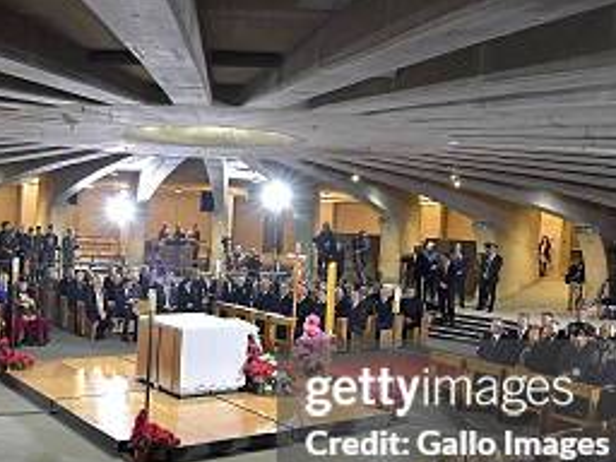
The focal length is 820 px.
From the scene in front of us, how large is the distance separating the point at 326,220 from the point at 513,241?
8540 millimetres

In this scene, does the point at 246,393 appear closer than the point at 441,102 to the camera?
No

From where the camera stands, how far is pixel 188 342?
10.8m

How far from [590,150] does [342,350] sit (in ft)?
23.0

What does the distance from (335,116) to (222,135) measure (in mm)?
3356

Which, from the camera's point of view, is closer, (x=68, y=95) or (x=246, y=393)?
(x=68, y=95)

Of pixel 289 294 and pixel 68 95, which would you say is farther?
pixel 289 294

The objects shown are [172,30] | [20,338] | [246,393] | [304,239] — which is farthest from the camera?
[304,239]

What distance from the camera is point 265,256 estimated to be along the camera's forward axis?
2802 centimetres

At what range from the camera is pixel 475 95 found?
24.1 feet

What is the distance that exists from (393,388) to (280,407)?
250cm

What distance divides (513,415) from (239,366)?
12.2 feet

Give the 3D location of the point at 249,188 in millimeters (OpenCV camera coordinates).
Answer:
(-2126, -1471, 28975)

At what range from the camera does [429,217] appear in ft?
90.2

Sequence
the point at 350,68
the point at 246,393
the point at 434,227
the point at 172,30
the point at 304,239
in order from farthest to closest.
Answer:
1. the point at 434,227
2. the point at 304,239
3. the point at 246,393
4. the point at 350,68
5. the point at 172,30

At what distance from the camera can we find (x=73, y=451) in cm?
870

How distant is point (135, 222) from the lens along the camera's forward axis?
27185mm

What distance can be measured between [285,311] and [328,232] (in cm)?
572

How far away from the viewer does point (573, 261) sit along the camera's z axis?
25.5 meters

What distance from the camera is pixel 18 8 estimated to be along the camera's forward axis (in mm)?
6097

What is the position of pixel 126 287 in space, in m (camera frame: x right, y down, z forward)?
(-3.75, 1.17, 16.61)

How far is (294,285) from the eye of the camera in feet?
47.6

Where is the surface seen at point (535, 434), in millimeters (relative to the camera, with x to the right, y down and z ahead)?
(2756, 2550, 10994)
